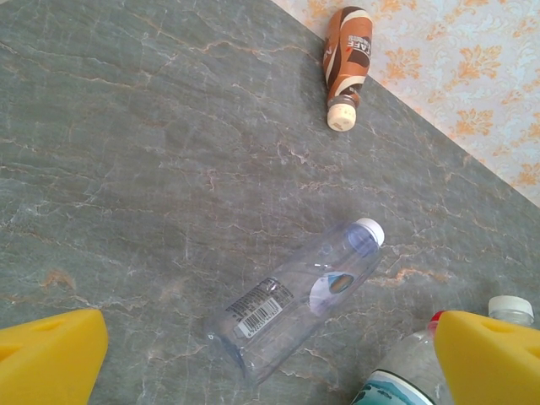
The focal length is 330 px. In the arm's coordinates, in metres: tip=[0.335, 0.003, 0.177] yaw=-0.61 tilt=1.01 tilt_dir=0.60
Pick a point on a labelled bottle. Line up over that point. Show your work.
Labelled bottle: at (259, 329)
Going straight down, the gripper lands at: (156, 351)
Error right in the picture ~ 0.052 m
Error up in the picture ~ 0.012 m
Picture right, in the arm's axes = (cos(yaw), sin(yaw)) = (cos(-0.61), sin(-0.61)) = (0.820, -0.573)
Picture up, in the arm's axes = (-sin(yaw), cos(yaw)) = (0.573, 0.820)
Move = error right * picture right + error up * picture up = 0.052 * (0.820, -0.573) + 0.012 * (0.573, 0.820) = (0.050, -0.020) m
Target = tip + move = (0.335, 0.003) + (0.050, -0.020) = (0.385, -0.017) m
Distance to move = sqrt(0.050**2 + (-0.020)**2) = 0.054 m
Lined up to begin with (within 0.02 m)? 0.054 >= 0.02, so no
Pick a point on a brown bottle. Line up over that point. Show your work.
Brown bottle: at (348, 46)
Going straight down, the gripper lands at: (156, 351)
Error right in the picture ~ 0.165 m
Error up in the picture ~ 0.333 m
Picture right, in the arm's axes = (cos(yaw), sin(yaw)) = (cos(-0.61), sin(-0.61)) = (0.820, -0.573)
Picture up, in the arm's axes = (-sin(yaw), cos(yaw)) = (0.573, 0.820)
Move = error right * picture right + error up * picture up = 0.165 * (0.820, -0.573) + 0.333 * (0.573, 0.820) = (0.326, 0.179) m
Target = tip + move = (0.335, 0.003) + (0.326, 0.179) = (0.661, 0.182) m
Distance to move = sqrt(0.326**2 + 0.179**2) = 0.372 m
Lined up to begin with (within 0.02 m)? 0.372 >= 0.02, so no
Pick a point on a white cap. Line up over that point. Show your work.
White cap: at (342, 114)
Going straight down, the gripper lands at: (156, 351)
Error right in the picture ~ 0.165 m
Error up in the picture ~ 0.248 m
Picture right, in the arm's axes = (cos(yaw), sin(yaw)) = (cos(-0.61), sin(-0.61)) = (0.820, -0.573)
Picture up, in the arm's axes = (-sin(yaw), cos(yaw)) = (0.573, 0.820)
Move = error right * picture right + error up * picture up = 0.165 * (0.820, -0.573) + 0.248 * (0.573, 0.820) = (0.277, 0.109) m
Target = tip + move = (0.335, 0.003) + (0.277, 0.109) = (0.612, 0.112) m
Distance to move = sqrt(0.277**2 + 0.109**2) = 0.298 m
Lined up to begin with (within 0.02 m)? 0.298 >= 0.02, so no
